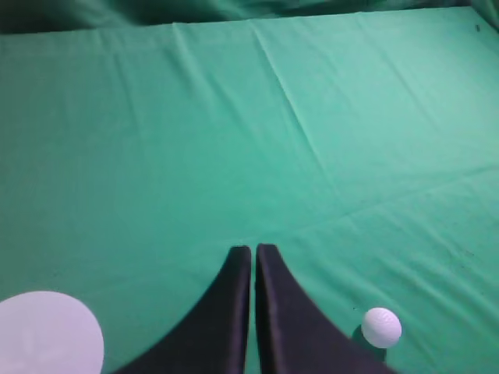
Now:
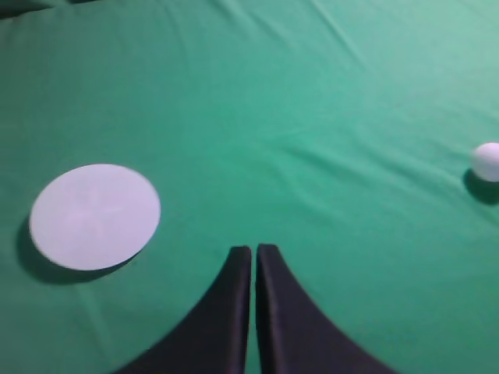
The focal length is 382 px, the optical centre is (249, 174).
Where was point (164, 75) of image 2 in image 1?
[109, 160]
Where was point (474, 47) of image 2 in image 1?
[411, 149]
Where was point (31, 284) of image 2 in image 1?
out of view
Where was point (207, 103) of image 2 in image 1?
[160, 201]
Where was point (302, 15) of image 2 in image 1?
[257, 91]
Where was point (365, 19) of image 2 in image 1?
[317, 104]
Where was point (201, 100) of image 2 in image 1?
[153, 197]
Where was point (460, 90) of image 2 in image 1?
[398, 199]
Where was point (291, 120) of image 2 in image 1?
[248, 227]
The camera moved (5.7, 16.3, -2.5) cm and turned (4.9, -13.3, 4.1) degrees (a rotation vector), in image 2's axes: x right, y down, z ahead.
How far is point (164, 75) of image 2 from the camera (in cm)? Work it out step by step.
Same point in image 1: (109, 160)
Lens distortion: small
With the camera's turn undone = (109, 160) rotated by (-4.9, 13.3, -4.1) degrees = (204, 199)
Parallax in y = 199 - 75 = 124 px
Pixels from centre = 199 - 174 = 25 px
Depth = (focal length * move down - pixels from centre * move ahead) / parallax = (382 * 16.3 - 25 * (-2.5)) / 124 = (6226.6 - (-62.5)) / 124 = 6289.1 / 124 = 50.7 cm
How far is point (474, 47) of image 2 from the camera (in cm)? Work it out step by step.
Same point in image 1: (411, 149)
Lens distortion: small
With the camera's turn undone = (411, 149) rotated by (-4.9, 13.3, -4.1) degrees = (527, 164)
Parallax in y = 164 - 47 = 117 px
Pixels from centre = 164 - 174 = -10 px
Depth = (focal length * move down - pixels from centre * move ahead) / parallax = (382 * 16.3 - (-10) * (-2.5)) / 117 = (6226.6 - 25) / 117 = 6201.6 / 117 = 53.0 cm
